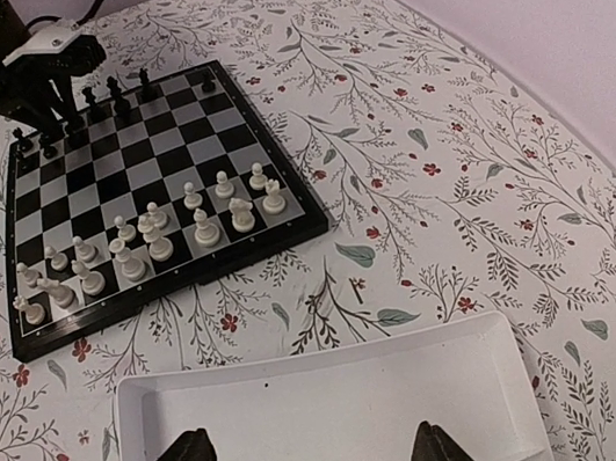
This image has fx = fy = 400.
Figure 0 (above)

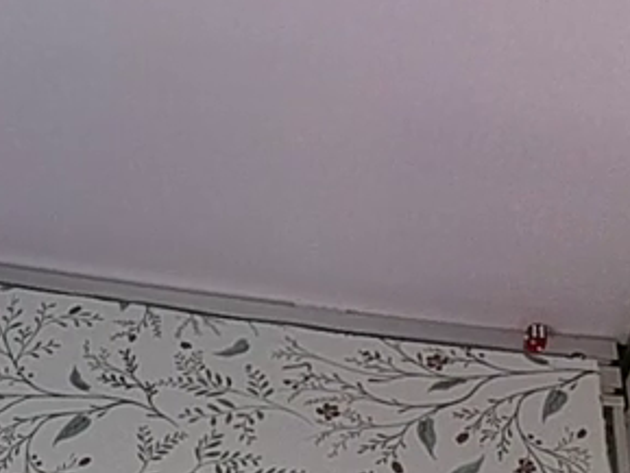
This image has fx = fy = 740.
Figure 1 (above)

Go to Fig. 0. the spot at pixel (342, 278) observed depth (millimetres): 302
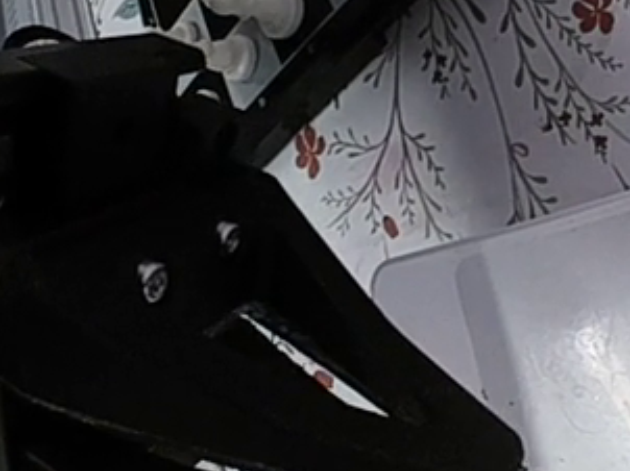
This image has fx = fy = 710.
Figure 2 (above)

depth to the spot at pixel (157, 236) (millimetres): 122
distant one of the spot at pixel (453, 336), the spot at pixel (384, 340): spot at pixel (453, 336)
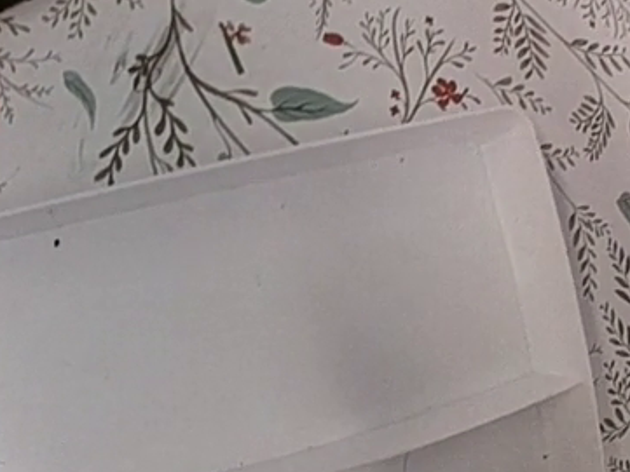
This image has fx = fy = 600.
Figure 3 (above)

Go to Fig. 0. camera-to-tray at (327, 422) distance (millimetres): 238
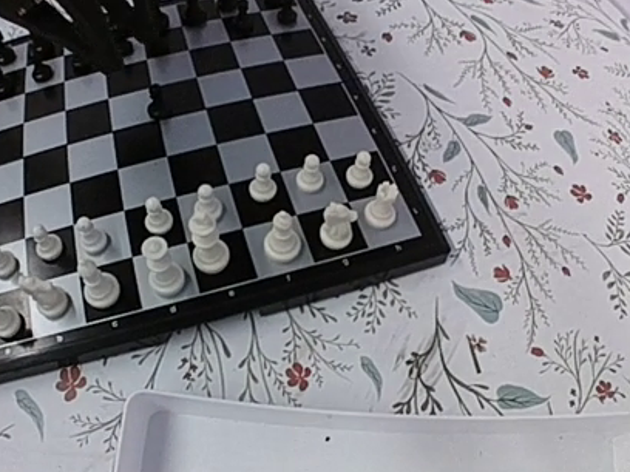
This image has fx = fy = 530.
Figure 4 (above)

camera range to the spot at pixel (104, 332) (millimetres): 254
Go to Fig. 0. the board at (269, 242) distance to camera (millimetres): 302
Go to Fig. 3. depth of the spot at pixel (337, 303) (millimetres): 212
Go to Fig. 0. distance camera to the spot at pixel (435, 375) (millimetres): 255
